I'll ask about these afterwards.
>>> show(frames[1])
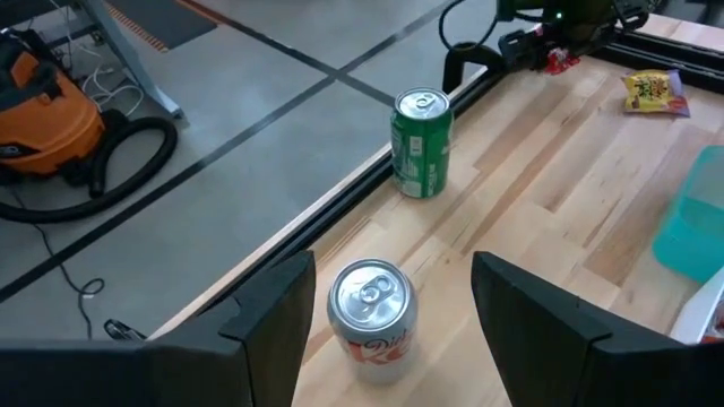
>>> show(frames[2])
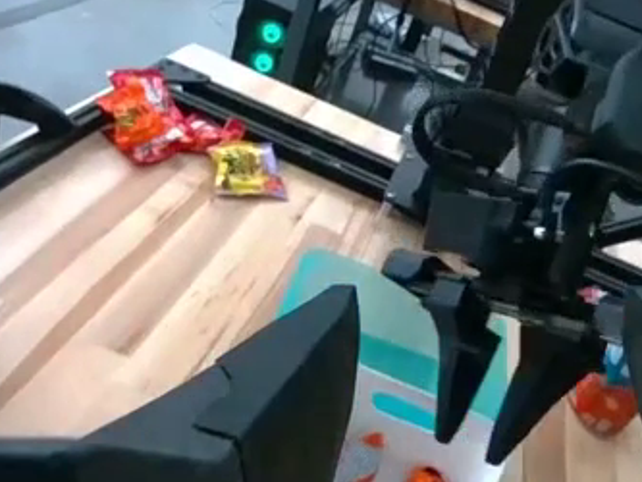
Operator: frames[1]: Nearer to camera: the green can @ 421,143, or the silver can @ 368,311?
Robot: The silver can.
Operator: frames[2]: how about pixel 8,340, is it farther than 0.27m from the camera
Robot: Yep.
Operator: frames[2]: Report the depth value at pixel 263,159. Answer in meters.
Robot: 0.71m.
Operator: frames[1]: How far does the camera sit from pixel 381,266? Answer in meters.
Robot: 0.26m.
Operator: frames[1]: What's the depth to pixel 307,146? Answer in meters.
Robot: 1.81m.
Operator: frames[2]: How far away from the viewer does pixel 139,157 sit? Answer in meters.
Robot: 0.68m.
